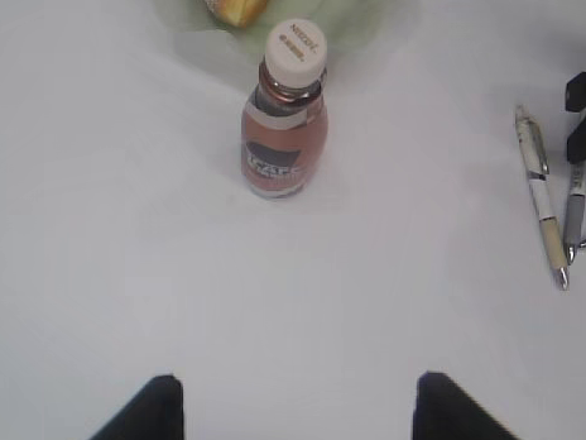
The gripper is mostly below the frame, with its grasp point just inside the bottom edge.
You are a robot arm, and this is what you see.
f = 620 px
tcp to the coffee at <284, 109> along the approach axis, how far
Still 0.257 metres.

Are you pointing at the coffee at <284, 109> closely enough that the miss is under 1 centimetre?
No.

